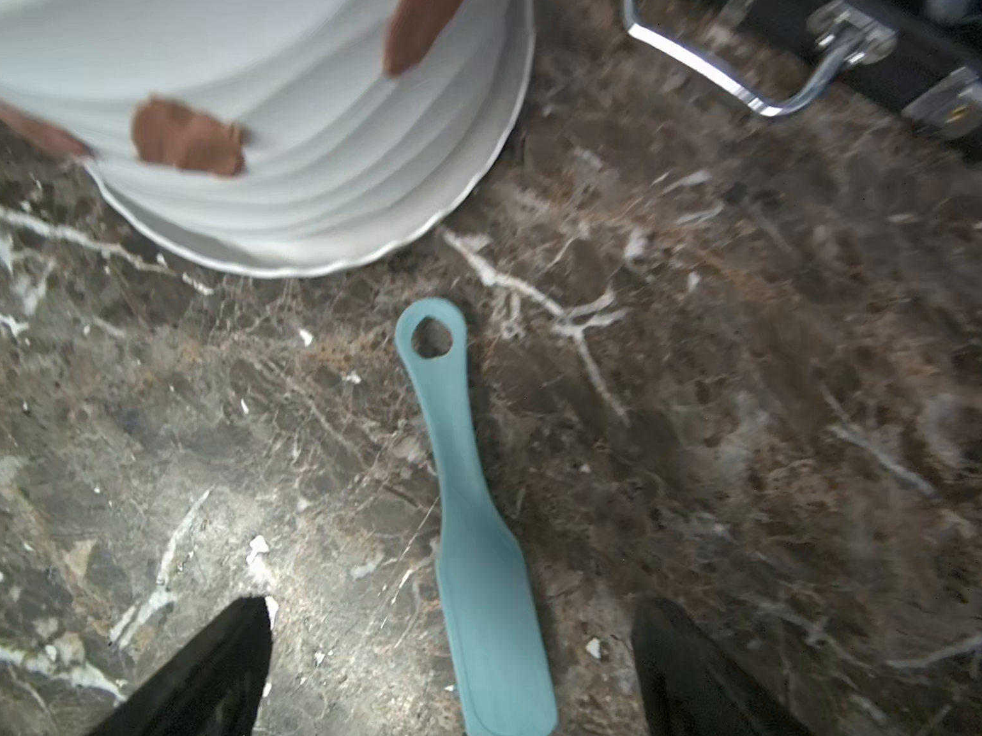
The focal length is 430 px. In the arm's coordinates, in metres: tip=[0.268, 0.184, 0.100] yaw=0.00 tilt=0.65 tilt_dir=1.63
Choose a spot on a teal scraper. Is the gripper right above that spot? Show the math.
Teal scraper: pixel (454, 452)
Spot straight below the gripper: (456, 543)
Offset right in the picture ≈ -0.001 m
Offset up in the picture ≈ 0.034 m
Picture right, in the arm's axes = (cos(yaw), sin(yaw)) = (cos(0.00), sin(0.00)) = (1.000, 0.000)
Picture up, in the arm's axes = (-sin(yaw), cos(yaw)) = (0.000, 1.000)
Move = offset right × picture right + offset up × picture up = -0.001 × (1.000, 0.000) + 0.034 × (0.000, 1.000) = (-0.001, 0.034) m
New position = tip + move = (0.268, 0.184) + (-0.001, 0.034) = (0.267, 0.218) m
Distance to move = √((-0.001)² + 0.034²) = 0.034 m
Lined up (within 0.02 m)? 0.034 ≥ 0.02, so no
